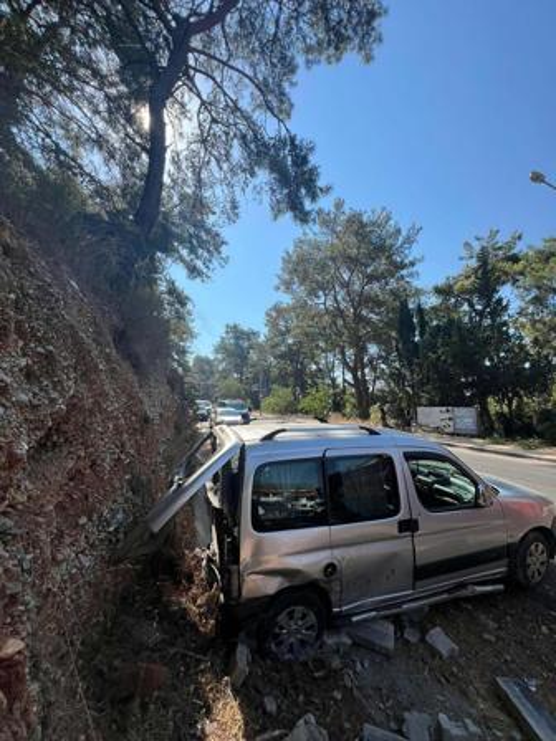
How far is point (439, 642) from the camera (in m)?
3.434
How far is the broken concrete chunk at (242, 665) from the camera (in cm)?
302.5
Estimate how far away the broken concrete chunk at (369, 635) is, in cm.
347.3
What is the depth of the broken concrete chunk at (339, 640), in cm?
345.7
